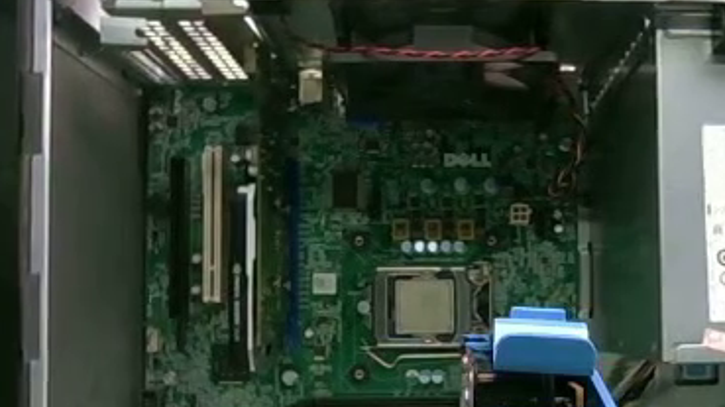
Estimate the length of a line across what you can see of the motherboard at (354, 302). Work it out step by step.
True size ~ 24.0 cm
Endpoints: (148, 299), (576, 307)
Size in pixels = sqrt((576 - 148)**2 + (307 - 299)**2) = 428 px
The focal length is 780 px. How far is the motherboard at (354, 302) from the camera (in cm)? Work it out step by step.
Depth = focal length * true size / size in pixels = 780 * 24.0 / 428 = 43.7 cm
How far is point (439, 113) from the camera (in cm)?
37.4
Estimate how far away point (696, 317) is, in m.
0.304
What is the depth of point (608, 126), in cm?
39.8
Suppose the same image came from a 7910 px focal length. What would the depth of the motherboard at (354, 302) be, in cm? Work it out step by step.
Depth = focal length * true size / size in pixels = 7910 * 24.0 / 428 = 443.6 cm
